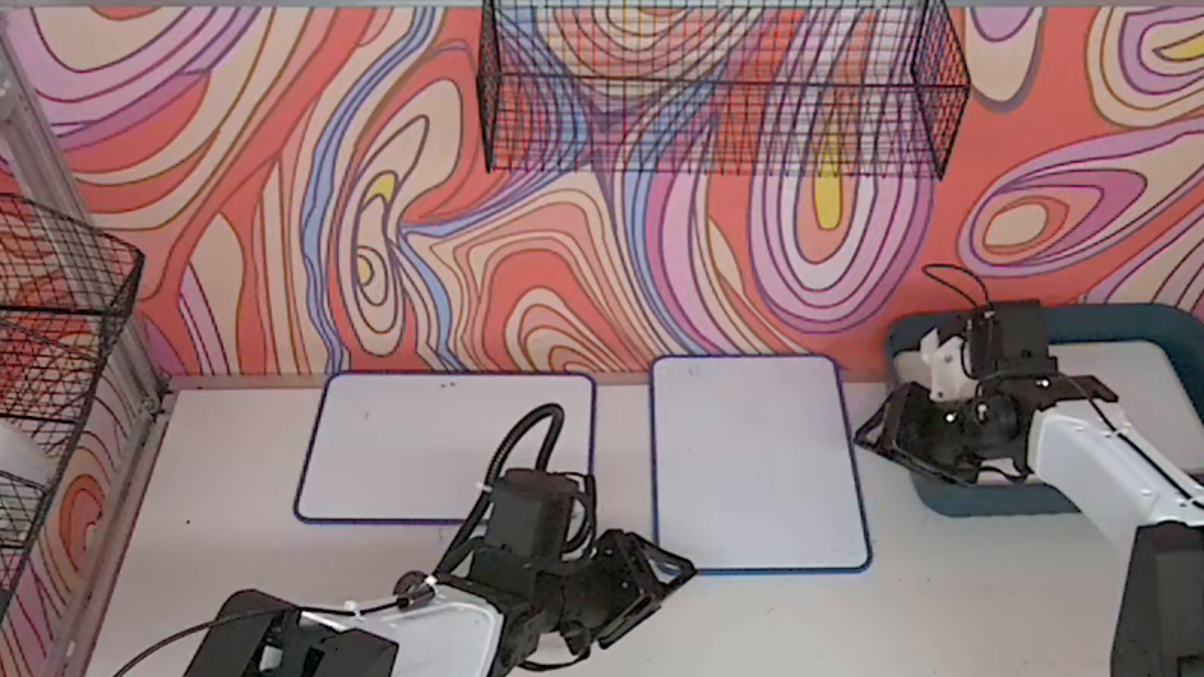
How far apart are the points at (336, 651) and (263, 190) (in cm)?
67.9
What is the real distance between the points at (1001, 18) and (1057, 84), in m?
0.087
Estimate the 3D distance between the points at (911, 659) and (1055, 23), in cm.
57.4
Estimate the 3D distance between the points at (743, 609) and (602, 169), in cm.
44.5
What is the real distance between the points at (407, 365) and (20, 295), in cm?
38.9
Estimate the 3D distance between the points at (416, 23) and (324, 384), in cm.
41.8
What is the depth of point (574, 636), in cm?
93.0
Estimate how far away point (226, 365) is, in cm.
124.5
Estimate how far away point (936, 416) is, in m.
0.970
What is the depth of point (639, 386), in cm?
123.8
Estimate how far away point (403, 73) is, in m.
0.996
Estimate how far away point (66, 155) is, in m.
1.035
